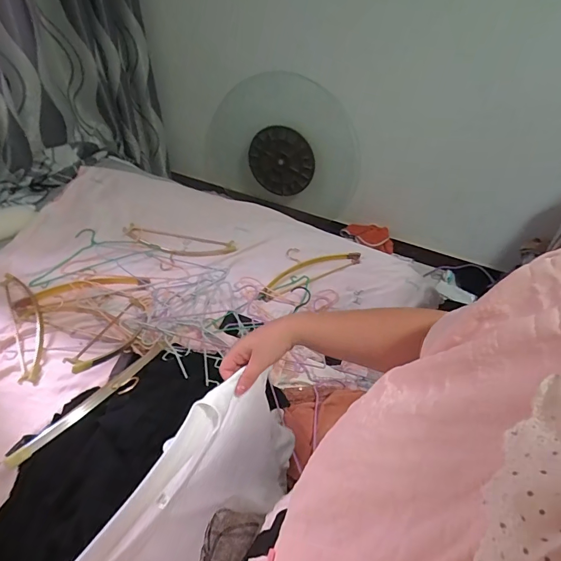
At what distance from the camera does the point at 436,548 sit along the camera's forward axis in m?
0.184

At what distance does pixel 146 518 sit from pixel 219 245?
91.4 centimetres

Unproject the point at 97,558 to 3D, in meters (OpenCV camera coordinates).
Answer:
(-0.176, 0.268, 0.375)

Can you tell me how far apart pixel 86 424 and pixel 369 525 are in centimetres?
67.6

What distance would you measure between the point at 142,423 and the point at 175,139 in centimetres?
141.5

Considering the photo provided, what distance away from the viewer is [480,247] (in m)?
1.709

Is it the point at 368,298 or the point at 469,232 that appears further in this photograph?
the point at 469,232

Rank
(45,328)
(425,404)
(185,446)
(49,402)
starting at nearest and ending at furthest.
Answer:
(425,404) < (185,446) < (49,402) < (45,328)

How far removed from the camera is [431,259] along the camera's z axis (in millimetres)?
1774

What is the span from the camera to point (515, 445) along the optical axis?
17.6cm

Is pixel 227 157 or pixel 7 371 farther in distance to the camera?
pixel 227 157

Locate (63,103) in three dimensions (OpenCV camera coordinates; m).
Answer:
(-0.766, -0.624, 1.374)

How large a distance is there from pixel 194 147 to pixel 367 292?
111.5 cm

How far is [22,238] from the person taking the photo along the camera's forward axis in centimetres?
120.2

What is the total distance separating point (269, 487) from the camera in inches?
24.07

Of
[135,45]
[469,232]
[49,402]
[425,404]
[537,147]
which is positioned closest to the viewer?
[425,404]

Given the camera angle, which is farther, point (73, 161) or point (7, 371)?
point (73, 161)

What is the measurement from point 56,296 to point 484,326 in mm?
1108

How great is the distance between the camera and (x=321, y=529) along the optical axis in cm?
23.1

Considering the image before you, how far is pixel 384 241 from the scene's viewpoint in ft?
5.603

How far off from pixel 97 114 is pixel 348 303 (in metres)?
1.185

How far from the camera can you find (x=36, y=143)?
1318 millimetres

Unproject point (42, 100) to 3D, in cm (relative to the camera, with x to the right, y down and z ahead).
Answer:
(-79.2, -60.0, 129.8)
